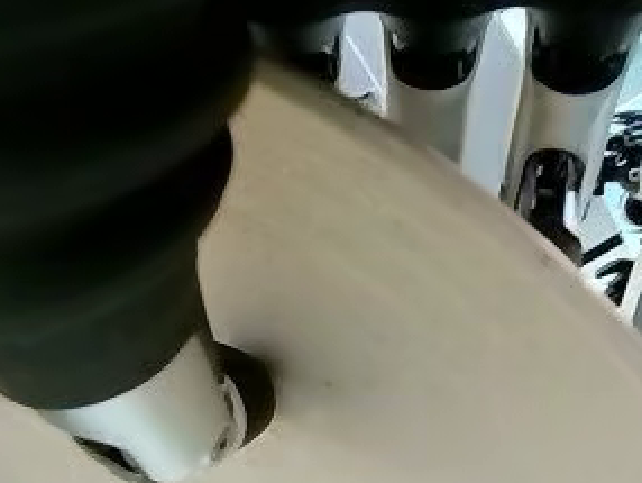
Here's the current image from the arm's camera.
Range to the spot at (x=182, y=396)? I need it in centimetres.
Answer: Approximately 8.3 centimetres
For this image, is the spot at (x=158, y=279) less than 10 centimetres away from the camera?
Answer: Yes
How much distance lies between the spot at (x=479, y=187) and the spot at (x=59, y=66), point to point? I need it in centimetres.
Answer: Approximately 4.2 centimetres
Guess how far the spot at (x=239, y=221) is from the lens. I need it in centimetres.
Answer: Approximately 9.5 centimetres
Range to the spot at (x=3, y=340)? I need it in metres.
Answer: Approximately 0.061 metres
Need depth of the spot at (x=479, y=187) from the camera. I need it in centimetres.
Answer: Approximately 7.5 centimetres
